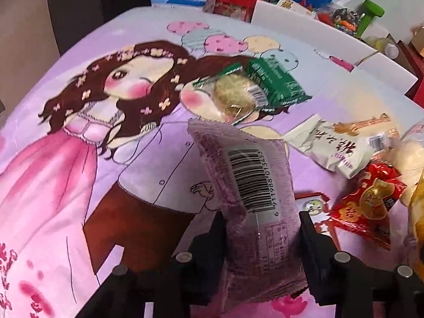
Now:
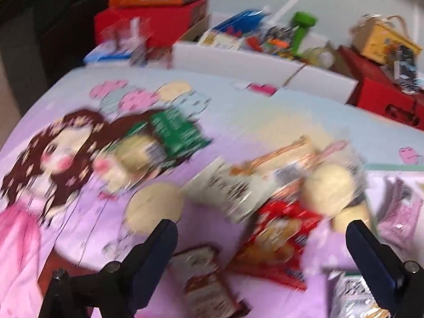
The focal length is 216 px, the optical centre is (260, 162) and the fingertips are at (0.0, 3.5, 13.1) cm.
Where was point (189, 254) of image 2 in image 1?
[306, 200]
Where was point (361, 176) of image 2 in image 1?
out of view
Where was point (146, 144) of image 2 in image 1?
[249, 86]
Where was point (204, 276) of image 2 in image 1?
[318, 223]
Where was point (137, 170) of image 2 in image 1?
[239, 109]
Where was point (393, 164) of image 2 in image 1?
out of view
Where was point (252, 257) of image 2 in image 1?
[355, 211]
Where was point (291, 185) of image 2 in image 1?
[381, 153]
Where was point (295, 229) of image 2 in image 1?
[390, 191]
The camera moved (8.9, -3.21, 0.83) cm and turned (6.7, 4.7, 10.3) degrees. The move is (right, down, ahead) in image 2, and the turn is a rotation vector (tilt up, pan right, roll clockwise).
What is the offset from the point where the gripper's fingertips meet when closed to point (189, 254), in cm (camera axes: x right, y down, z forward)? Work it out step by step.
In image 1: (306, 200)
Lens distortion: too large to triangulate
Depth: about 16.3 cm
Right of the camera: about -5.9 cm
Down from the camera: about 7.8 cm
From the fingertips = (right, down, depth) - fingertips = (-5.9, 7.8, 16.3) - (0.0, 3.5, 13.1) = (-5.9, 4.3, 3.2) cm
Is that point where the fingertips would close? no
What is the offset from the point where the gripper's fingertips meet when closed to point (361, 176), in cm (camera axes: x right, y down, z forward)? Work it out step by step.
In image 1: out of view, so can't triangulate
Depth: about 21.6 cm
Right of the camera: about 11.0 cm
Down from the camera: about 1.5 cm
From the fingertips = (right, down, depth) - fingertips = (11.0, 1.5, 21.6) - (0.0, 3.5, 13.1) = (11.0, -2.0, 8.5) cm
Is that point where the fingertips would close? no
